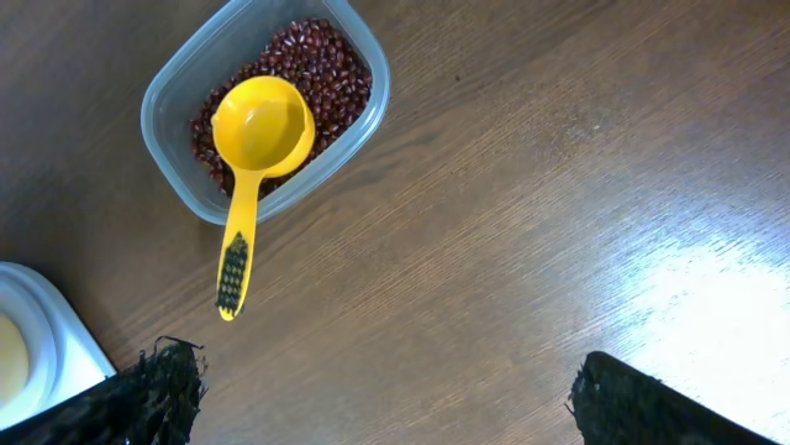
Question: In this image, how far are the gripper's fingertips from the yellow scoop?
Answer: 22.2 centimetres

